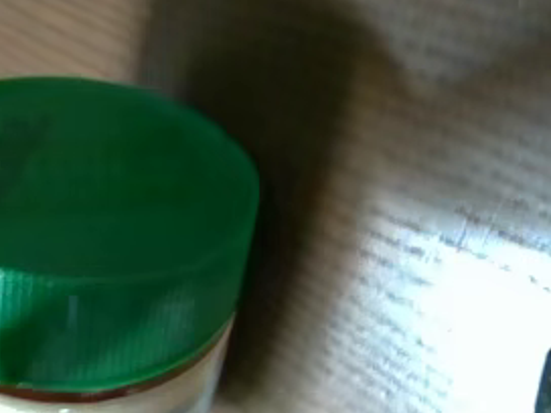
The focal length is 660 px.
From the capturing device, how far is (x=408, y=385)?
12.6 centimetres

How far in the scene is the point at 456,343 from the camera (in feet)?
0.382

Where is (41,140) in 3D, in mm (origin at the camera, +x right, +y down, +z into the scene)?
(-41, -12, 114)

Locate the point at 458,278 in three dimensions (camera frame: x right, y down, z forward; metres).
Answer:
(0.031, 0.012, 0.112)

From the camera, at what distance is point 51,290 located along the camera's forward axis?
0.304ft

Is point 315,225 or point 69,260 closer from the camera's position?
point 69,260

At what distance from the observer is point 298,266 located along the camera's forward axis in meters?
0.136

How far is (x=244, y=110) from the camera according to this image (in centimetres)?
13.3

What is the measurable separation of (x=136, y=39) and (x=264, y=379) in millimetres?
84

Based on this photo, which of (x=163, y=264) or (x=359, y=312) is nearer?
(x=163, y=264)

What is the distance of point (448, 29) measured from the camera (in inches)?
3.94

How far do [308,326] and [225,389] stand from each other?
0.038 m

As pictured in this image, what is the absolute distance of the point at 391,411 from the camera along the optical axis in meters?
0.131

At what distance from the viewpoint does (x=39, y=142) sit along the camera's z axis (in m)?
0.114

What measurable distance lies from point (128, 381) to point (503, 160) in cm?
6.8

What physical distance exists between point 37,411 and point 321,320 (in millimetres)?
58

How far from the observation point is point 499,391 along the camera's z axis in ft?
0.372

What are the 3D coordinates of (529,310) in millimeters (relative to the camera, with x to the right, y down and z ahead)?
(40, 16, 105)

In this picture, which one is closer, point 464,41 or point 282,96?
point 464,41

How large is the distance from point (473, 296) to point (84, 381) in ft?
0.211

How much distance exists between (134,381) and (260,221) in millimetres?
46
